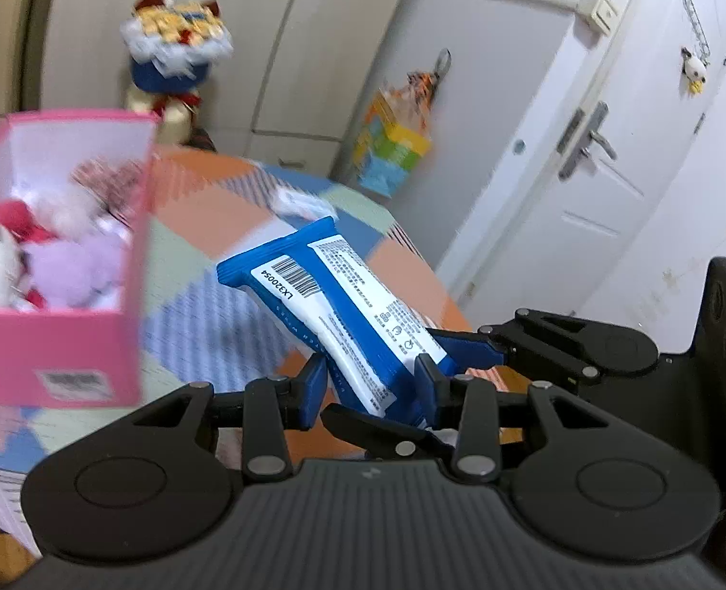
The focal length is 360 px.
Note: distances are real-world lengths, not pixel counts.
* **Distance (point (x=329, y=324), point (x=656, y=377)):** 161mm.
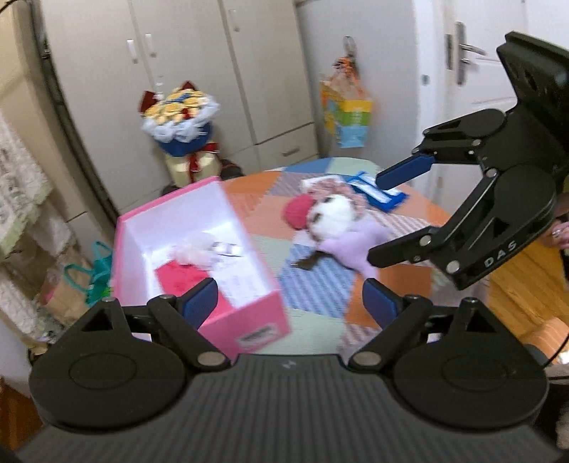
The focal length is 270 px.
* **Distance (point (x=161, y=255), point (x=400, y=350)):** 506mm.
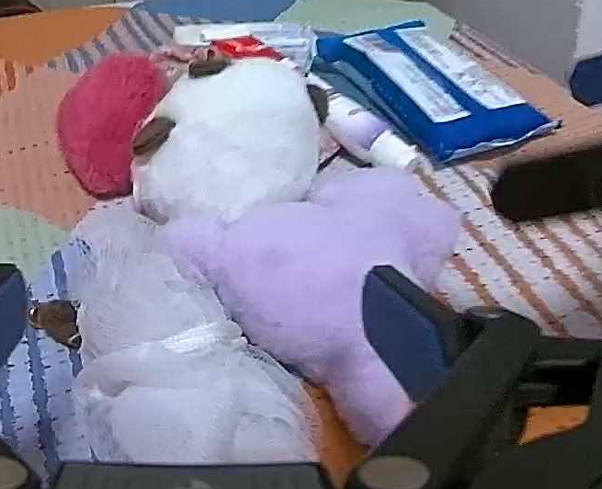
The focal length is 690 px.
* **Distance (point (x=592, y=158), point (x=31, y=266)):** 219mm.
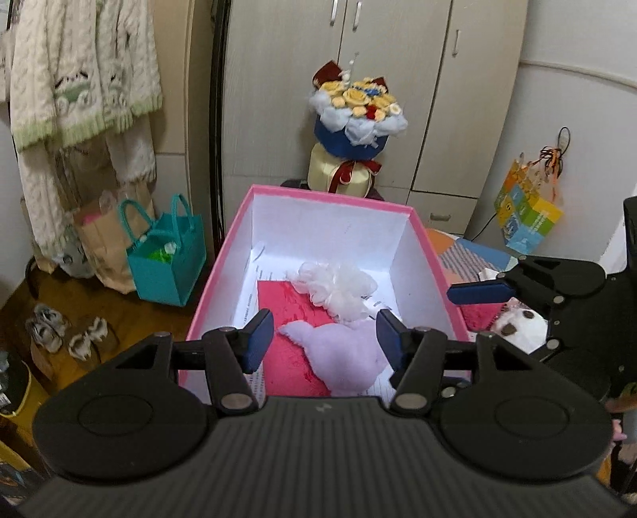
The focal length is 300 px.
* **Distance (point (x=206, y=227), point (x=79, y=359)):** 797mm.
